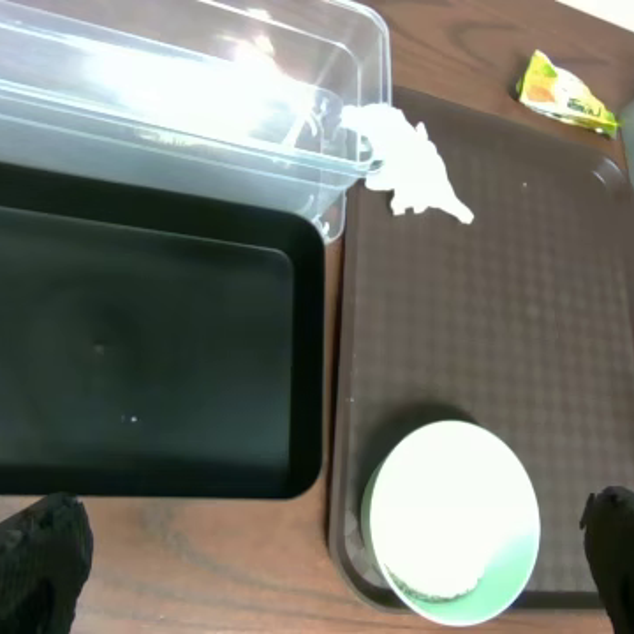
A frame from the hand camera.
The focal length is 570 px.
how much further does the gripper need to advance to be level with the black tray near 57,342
9.3 in
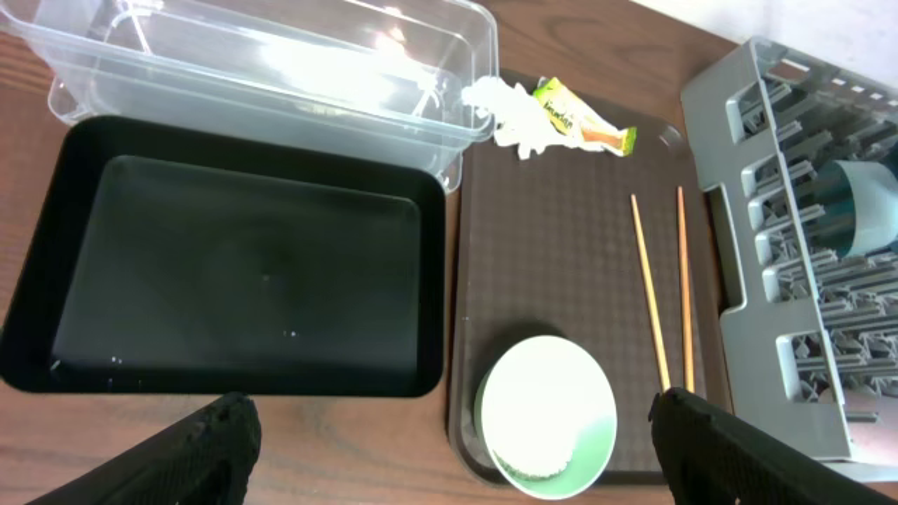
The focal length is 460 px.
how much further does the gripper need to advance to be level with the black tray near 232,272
9.3 in
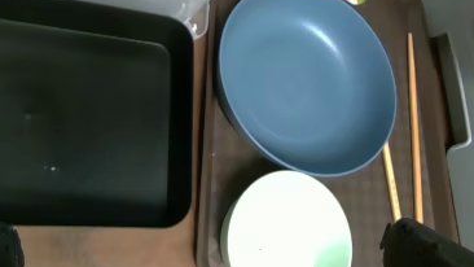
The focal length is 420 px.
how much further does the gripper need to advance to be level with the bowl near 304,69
14.0 in
